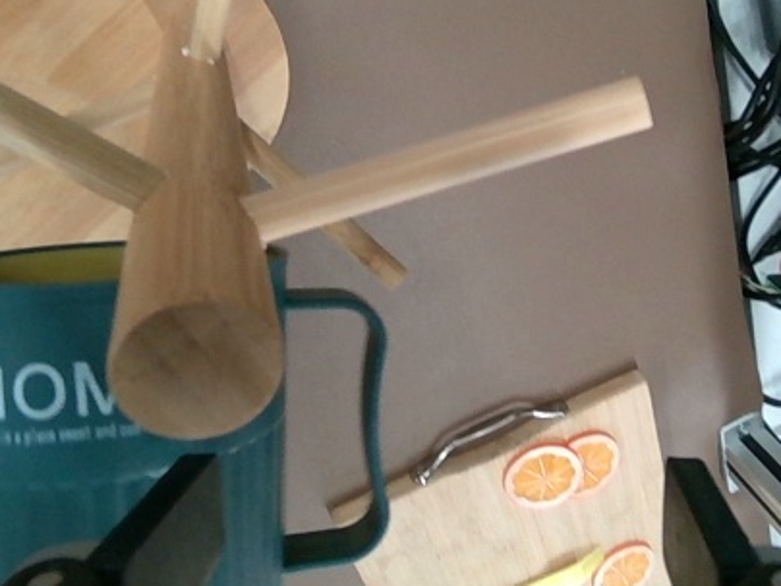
**If I wanted my jaws lined up with the cup at 43,461, how far would I slide sideways? No need to be exact.**
For the cup at 43,461: 8 centimetres left.

**Does the bamboo cutting board at 459,542 lie closer than 70 centimetres to the tips of the claw?**
Yes.

